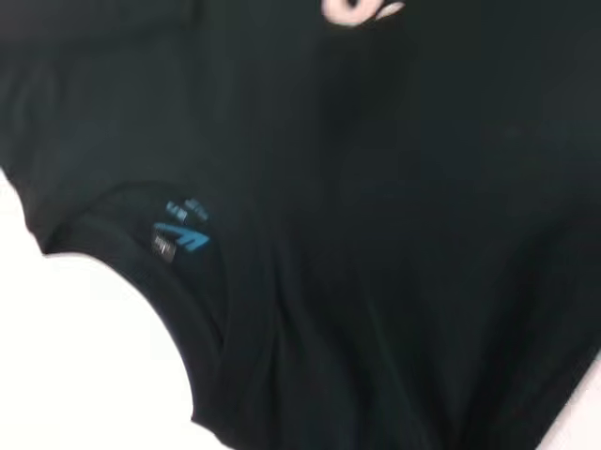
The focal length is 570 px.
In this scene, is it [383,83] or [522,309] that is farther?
[383,83]

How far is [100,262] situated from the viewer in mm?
341

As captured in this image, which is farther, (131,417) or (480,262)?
(131,417)

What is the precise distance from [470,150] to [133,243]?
0.20 metres

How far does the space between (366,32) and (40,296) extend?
255 mm

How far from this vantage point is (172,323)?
30.8 cm

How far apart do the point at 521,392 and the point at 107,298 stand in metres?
0.23

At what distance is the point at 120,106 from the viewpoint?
14.24 inches

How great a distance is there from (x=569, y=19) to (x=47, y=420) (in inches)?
13.64

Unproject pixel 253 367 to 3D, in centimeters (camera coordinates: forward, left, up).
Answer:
(28.3, 2.6, -7.0)

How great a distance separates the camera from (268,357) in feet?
0.92

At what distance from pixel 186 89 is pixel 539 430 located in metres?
0.26

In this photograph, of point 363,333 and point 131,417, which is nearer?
point 363,333

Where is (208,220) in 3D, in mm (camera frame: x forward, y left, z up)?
(313, 54, 3)

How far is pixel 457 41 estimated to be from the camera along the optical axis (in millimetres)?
265

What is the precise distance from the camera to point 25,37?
16.32 inches

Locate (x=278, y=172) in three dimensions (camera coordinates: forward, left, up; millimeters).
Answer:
(297, 15, 28)

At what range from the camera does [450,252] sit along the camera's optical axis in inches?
9.81

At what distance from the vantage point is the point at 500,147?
0.25 meters

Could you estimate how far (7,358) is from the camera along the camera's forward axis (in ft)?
1.19

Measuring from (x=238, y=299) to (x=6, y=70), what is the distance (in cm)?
26.8
